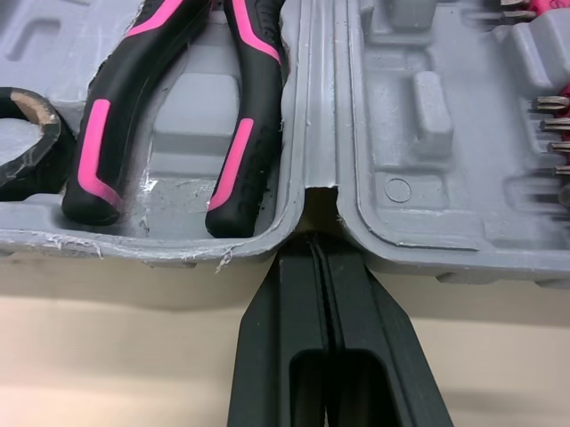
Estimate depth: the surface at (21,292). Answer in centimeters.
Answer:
9.8 centimeters
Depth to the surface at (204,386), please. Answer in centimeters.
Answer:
8.7 centimeters
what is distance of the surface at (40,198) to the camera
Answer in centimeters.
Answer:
9.0 centimeters
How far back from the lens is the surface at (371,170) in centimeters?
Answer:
8.5 centimeters
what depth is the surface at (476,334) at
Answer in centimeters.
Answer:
8.6 centimeters
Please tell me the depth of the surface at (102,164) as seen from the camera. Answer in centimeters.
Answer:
8.8 centimeters
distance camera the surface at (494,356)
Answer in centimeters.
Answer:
8.6 centimeters
